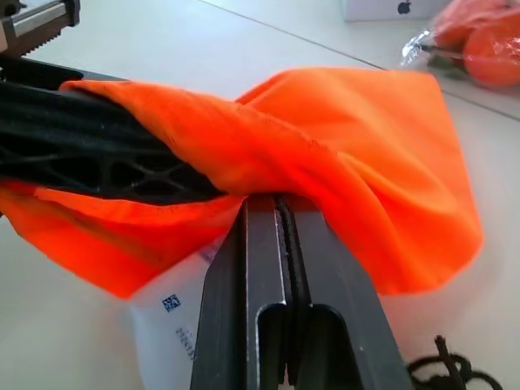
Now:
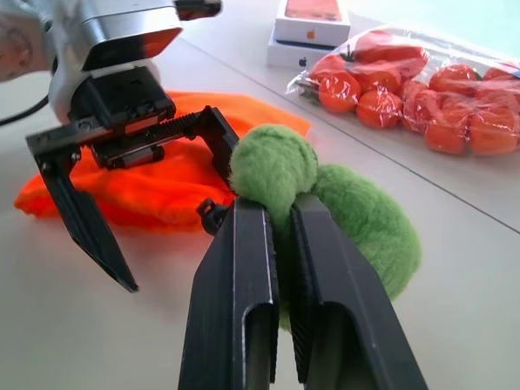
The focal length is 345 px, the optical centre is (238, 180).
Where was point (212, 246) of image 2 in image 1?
on the gripper
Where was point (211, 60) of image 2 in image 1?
[260, 29]
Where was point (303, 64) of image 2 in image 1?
[405, 11]
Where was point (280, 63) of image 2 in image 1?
[367, 16]
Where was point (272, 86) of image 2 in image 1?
[365, 56]
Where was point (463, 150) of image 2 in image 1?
out of view
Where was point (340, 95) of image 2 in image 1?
[515, 55]
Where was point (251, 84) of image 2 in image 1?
[333, 58]
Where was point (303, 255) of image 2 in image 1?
on the gripper
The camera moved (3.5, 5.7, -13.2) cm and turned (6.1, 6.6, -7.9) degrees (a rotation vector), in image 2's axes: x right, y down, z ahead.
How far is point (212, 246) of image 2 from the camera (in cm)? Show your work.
In image 1: it moves with the camera, so can't triangulate
Depth ≈ 7.3 cm
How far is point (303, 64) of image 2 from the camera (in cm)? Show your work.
In image 1: (405, 11)
Lens distortion: small
Corrected for the turn = (405, 11) rotated by (-6.1, -6.6, 7.9) degrees = (370, 81)
Parallax in x = 370 - 303 = 67 px
Pixels from centre = 370 - 238 = 132 px
Depth = (focal length × move right - pixels from centre × move ahead) / parallax = (345 × 3.5 - 132 × (-13.2)) / 67 = (1207.5 - (-1742.4)) / 67 = 2949.9 / 67 = 44.0 cm
